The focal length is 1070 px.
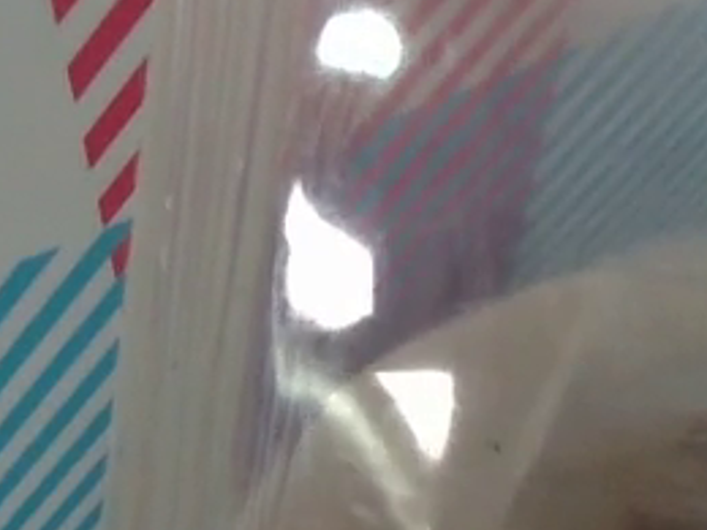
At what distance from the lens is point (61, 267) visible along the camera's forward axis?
162mm

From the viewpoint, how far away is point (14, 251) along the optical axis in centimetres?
15.5

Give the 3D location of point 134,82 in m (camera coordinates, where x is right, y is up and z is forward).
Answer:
(-0.028, 0.024, 0.144)

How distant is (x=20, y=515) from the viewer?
0.667ft

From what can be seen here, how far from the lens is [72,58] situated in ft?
0.449

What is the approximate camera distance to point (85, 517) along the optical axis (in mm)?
217

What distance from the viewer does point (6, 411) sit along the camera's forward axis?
180 mm

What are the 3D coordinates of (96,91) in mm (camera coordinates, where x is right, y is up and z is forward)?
(-32, 22, 142)

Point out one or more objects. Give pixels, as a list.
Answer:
- clear plastic bottle (678, 284)

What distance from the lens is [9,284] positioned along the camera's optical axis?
6.27 inches

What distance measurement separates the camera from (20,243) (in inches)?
6.09
